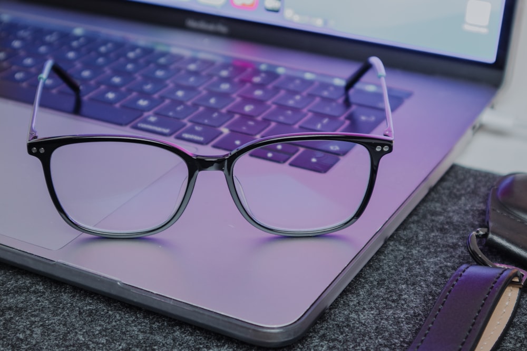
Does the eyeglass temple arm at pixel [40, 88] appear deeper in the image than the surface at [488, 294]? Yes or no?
yes

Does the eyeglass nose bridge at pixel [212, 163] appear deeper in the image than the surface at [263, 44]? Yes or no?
no

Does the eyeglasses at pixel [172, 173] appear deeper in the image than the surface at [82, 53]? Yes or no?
no

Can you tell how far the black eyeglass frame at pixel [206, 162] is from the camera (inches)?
about 13.1 inches

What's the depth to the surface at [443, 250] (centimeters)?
about 33.9 centimeters

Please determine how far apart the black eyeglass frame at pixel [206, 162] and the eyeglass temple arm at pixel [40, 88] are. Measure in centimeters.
about 10.0 centimeters

